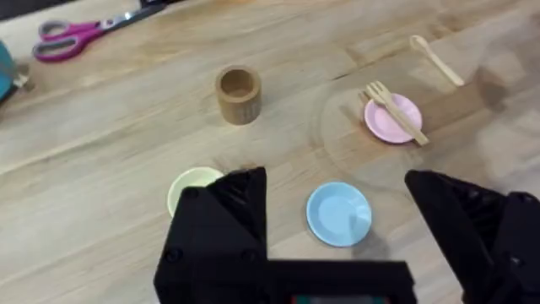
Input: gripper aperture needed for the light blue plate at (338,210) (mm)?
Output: 78 mm.
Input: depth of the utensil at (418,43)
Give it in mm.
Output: 491 mm.
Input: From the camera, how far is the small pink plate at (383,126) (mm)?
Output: 430 mm.
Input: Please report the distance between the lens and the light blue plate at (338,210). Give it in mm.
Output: 380 mm.
